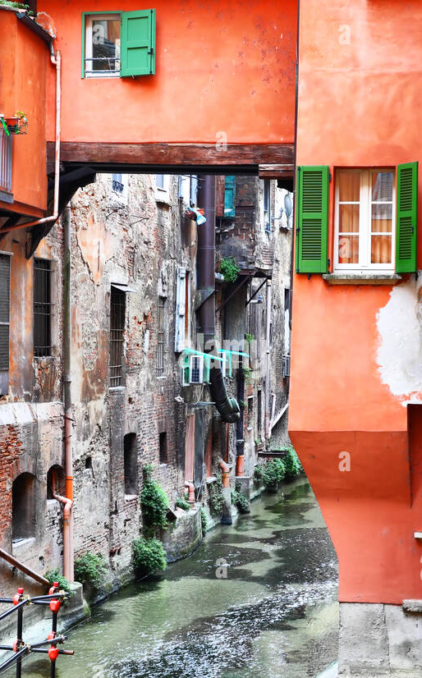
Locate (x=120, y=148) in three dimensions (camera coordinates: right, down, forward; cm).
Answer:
(-127, -265, 1504)

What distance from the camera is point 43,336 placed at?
17368mm

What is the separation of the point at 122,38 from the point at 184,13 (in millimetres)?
911

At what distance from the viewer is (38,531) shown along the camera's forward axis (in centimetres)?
1697

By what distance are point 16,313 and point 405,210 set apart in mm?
6499

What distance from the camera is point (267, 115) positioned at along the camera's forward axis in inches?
572

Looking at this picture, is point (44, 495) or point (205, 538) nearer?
point (44, 495)

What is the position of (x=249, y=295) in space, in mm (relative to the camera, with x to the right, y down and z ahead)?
(1193, -1311, 32570)

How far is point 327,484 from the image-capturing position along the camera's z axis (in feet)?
42.3

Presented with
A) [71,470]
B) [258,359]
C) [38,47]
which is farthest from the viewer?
[258,359]

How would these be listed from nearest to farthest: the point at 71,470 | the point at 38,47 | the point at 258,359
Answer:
the point at 38,47, the point at 71,470, the point at 258,359

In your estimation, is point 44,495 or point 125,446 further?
point 125,446

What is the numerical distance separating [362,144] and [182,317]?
44.5 ft

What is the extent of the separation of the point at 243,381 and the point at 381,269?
2002 centimetres

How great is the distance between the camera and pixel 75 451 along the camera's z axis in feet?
60.5

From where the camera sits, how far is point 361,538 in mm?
13026

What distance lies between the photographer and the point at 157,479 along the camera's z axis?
908 inches

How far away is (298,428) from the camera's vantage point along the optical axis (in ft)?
40.8

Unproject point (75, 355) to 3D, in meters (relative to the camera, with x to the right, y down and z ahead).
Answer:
(-2.35, 0.28, 18.54)

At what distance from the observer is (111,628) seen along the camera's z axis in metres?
17.1

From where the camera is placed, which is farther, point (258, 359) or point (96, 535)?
point (258, 359)

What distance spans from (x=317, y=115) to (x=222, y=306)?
1725cm

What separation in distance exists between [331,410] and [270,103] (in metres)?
4.56
